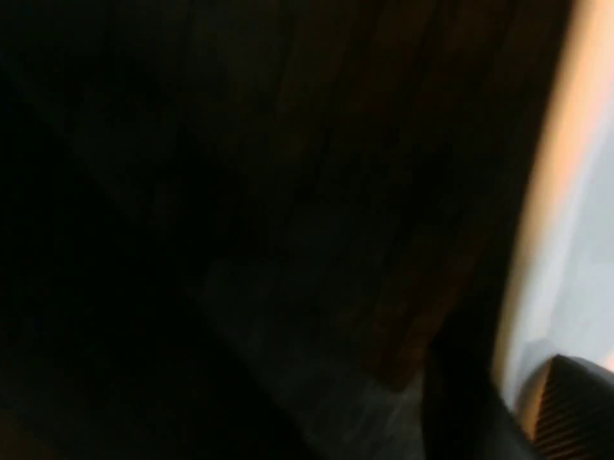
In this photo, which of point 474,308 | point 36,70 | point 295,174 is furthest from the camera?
point 474,308

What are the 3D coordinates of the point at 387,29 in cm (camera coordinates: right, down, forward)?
(1.0, -2.6, 7.6)

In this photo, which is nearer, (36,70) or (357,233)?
(36,70)

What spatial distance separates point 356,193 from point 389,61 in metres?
0.02

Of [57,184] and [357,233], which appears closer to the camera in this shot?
[57,184]

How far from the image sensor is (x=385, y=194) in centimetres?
9.1

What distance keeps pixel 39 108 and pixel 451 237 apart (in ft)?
0.23

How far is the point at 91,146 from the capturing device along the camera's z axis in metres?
0.07

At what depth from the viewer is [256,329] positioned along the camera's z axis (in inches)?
3.79

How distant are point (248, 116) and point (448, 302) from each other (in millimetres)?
58

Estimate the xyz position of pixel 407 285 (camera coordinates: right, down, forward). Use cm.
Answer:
(1.8, 1.0, 10.5)

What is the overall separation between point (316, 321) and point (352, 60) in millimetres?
46

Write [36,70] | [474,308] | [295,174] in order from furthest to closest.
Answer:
[474,308]
[295,174]
[36,70]

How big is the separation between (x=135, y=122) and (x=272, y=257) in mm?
30

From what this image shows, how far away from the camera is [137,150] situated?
0.234 feet

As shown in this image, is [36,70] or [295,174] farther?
[295,174]

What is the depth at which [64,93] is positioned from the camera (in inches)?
2.55

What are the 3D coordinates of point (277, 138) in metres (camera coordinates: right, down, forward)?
(-0.004, -0.012, 0.078)

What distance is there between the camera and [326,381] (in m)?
0.11

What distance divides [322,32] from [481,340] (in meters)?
0.07

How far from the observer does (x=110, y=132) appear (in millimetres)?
69

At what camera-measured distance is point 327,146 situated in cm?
8.2

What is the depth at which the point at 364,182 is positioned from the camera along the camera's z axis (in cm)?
8.8
